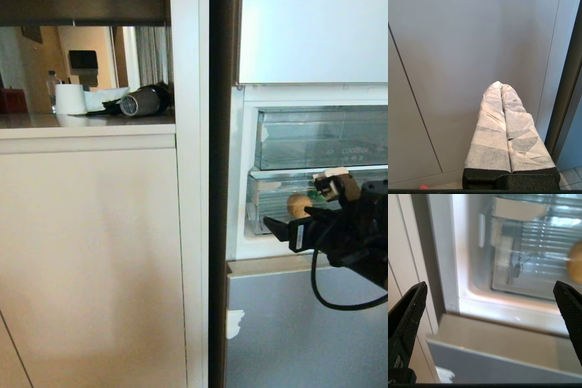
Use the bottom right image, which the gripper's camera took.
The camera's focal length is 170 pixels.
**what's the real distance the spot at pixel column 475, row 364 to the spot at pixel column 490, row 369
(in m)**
Roughly 0.032 m in a straight line.

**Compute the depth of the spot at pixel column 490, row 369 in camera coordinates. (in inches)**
Around 13.9 in.

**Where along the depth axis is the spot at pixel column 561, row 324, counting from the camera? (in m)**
It's roughly 0.313 m from the lens.

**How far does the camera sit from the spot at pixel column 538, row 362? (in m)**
0.311 m, roughly.

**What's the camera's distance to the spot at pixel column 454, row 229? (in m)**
Its depth is about 0.253 m.

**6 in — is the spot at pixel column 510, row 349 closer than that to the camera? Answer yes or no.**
no

